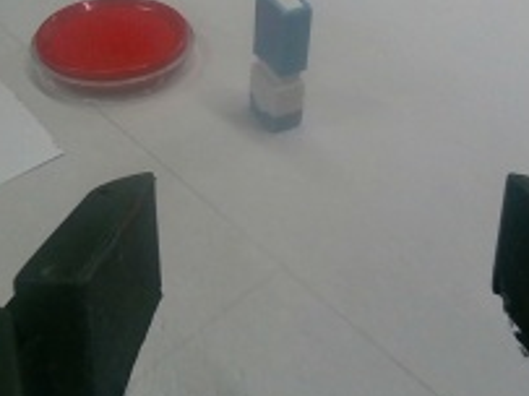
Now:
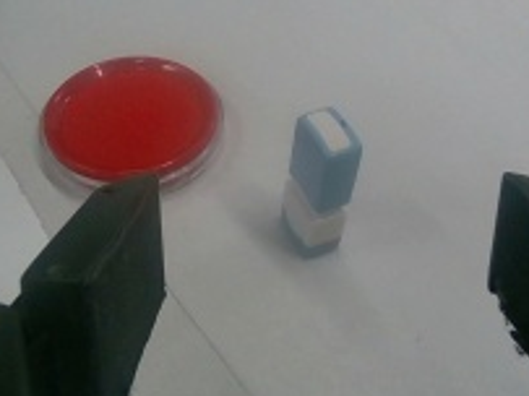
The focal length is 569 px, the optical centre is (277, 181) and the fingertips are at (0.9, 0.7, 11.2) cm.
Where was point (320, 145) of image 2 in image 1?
[277, 7]
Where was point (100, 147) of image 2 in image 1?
[87, 59]
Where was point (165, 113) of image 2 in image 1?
[143, 34]
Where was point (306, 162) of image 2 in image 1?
[266, 34]
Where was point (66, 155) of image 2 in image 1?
[57, 65]
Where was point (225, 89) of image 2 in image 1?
[194, 24]
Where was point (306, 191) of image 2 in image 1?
[267, 60]
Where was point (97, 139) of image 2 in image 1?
[84, 53]
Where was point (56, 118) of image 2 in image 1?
[47, 39]
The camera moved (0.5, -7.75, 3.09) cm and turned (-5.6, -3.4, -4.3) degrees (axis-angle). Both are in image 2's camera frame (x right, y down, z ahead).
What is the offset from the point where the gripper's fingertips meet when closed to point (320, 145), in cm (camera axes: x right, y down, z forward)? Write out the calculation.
Same point in image 1: (277, 7)
Lens distortion: small
Corrected for the turn = (277, 7) rotated by (5.6, 3.4, 4.3) degrees = (327, -55)
Disparity in y = -55 - 145 = -200 px
Pixels from centre = -55 - 181 = -236 px
Depth = (focal length × move down - pixels from centre × move ahead) / disparity = (569 × (-7.75) - (-236) × 3.09) / (-200) = (-4409.75 - (-729.24)) / (-200) = -3680.51 / (-200) = 18.4 cm
Right of the camera = (x - centre x) × depth / focal length = (320 - 277) × 18.4 / 569 = 1.4 cm
Down from the camera = (y - centre y) × depth / focal length = (145 - 181) × 18.4 / 569 = -1.2 cm
Offset = (right, down, depth) - fingertips = (1.4, -1.2, 18.4) - (0.9, 0.7, 11.2) = (0.5, -1.9, 7.2) cm
Would closing now pinch that exact spot? no
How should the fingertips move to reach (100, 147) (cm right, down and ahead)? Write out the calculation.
Same point in image 1: (87, 59)
Lens distortion: small
Corrected for the turn = (87, 59) rotated by (5.6, 3.4, 4.3) degrees = (131, -11)
Disparity in y = -11 - 147 = -158 px
Pixels from centre = -11 - 181 = -192 px
Depth = (focal length × move down - pixels from centre × move ahead) / disparity = (569 × (-7.75) - (-192) × 3.09) / (-158) = (-4409.75 - (-593.28)) / (-158) = -3816.47 / (-158) = 24.2 cm
Right of the camera = (x - centre x) × depth / focal length = (100 - 277) × 24.2 / 569 = -7.5 cm
Down from the camera = (y - centre y) × depth / focal length = (147 - 181) × 24.2 / 569 = -1.4 cm
Offset = (right, down, depth) - fingertips = (-7.5, -1.4, 24.2) - (0.9, 0.7, 11.2) = (-8.4, -2.1, 13.0) cm
Would closing now pinch that exact spot? no
